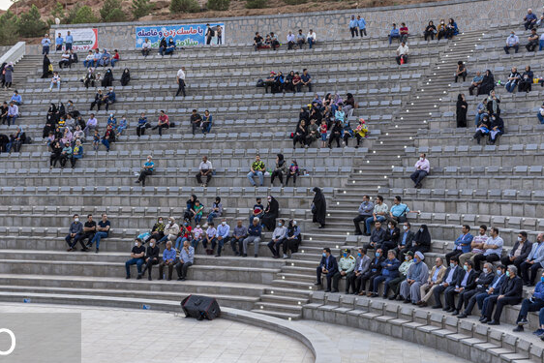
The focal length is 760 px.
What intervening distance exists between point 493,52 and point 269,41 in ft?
32.6

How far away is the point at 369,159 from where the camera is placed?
23206 millimetres

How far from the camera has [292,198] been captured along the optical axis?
70.8 feet

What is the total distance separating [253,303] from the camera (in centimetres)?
1724

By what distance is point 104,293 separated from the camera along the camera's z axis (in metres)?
18.2

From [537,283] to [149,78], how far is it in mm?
21225

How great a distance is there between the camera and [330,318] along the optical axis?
16.4m

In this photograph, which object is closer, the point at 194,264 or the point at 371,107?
the point at 194,264

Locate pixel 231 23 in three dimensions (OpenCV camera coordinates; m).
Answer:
(-1.91, -7.49, 35.74)

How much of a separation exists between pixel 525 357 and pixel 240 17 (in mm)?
26082

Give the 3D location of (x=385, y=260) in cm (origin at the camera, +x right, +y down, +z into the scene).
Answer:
(247, 173, 1669)

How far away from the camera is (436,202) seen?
1957cm

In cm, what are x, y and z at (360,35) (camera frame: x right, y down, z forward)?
(391, -648, 3369)

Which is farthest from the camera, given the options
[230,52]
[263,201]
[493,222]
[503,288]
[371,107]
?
[230,52]

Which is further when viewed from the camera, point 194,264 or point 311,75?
point 311,75

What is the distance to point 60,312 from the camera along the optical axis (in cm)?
1515

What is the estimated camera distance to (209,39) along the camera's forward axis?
35.5 meters

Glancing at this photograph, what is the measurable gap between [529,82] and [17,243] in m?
16.0

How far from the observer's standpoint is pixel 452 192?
19.5 metres

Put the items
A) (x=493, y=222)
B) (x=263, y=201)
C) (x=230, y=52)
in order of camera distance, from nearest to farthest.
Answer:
(x=493, y=222) < (x=263, y=201) < (x=230, y=52)

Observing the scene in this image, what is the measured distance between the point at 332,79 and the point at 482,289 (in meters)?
15.9

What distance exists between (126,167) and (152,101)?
5191mm

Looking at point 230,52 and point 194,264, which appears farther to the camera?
point 230,52
